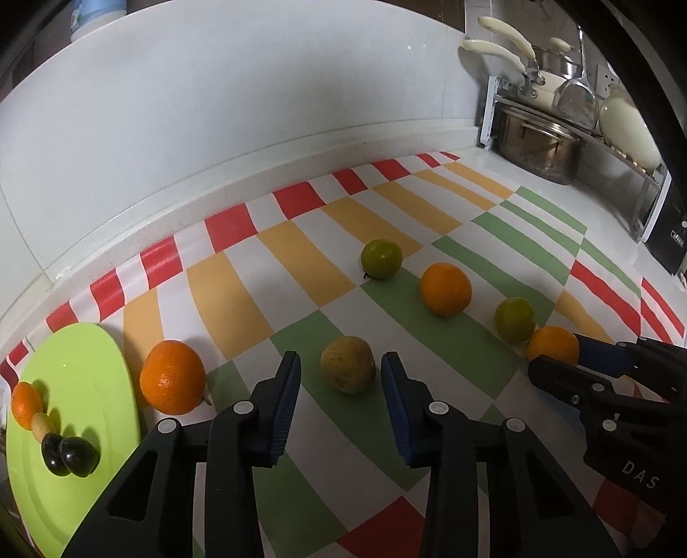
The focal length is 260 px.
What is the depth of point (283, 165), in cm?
24.1
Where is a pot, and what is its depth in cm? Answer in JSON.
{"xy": [539, 146], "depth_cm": 31.7}
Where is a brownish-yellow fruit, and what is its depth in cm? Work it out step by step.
Position in the image: (348, 365)
Opposite edges: (329, 344), (370, 385)
Size in the image = √((370 - 329)² + (385 - 344)²) = 58 px
Physical size ≈ 2.8 cm
Depth = focal length × physical size / size in the image = 260 × 2.8 / 58 = 12.6 cm
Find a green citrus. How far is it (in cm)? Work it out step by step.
Position in the image: (381, 259)
Opposite edges: (381, 238), (381, 280)
Size in the image = 280 - 238 = 42 px
Physical size ≈ 2.8 cm
Depth = focal length × physical size / size in the image = 260 × 2.8 / 42 = 17.3 cm
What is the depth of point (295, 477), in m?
0.10
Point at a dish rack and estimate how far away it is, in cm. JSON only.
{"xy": [489, 113], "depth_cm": 36.6}
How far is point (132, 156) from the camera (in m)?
0.15
